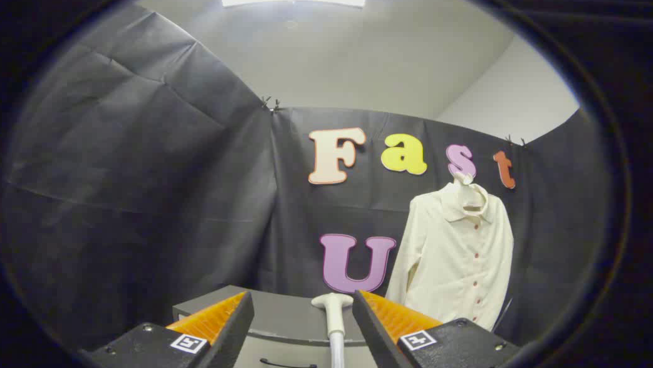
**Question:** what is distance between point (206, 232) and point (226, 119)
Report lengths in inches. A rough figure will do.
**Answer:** 18 in.

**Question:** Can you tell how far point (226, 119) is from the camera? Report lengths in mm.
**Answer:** 658 mm.

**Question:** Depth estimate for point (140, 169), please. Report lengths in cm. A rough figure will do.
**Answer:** 33 cm.

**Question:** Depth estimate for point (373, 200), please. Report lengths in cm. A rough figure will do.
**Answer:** 85 cm.

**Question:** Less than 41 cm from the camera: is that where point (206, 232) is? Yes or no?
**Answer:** No.

